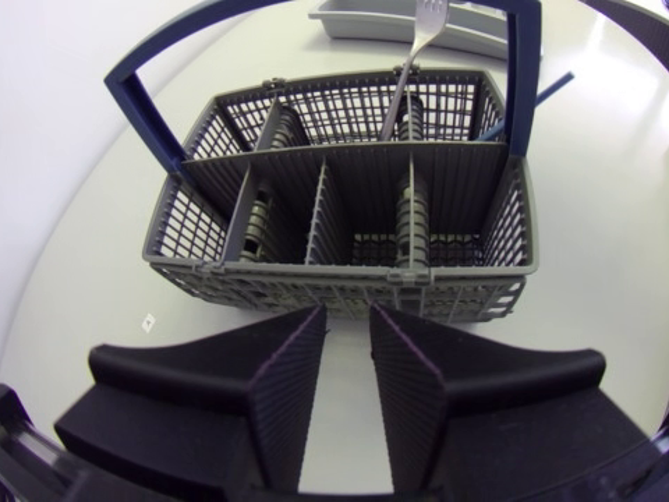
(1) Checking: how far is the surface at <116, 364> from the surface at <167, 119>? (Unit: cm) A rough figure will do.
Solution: Straight line: 54 centimetres.
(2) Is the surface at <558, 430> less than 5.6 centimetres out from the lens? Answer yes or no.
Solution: yes
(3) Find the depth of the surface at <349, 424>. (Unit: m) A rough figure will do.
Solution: About 0.21 metres from the camera.
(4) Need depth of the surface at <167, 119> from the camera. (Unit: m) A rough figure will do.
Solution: The camera is 0.45 metres from the surface at <167, 119>.
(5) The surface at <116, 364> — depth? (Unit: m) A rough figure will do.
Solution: 0.04 metres from the camera.
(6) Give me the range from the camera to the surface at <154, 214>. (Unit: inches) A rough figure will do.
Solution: I'd estimate 7 inches.
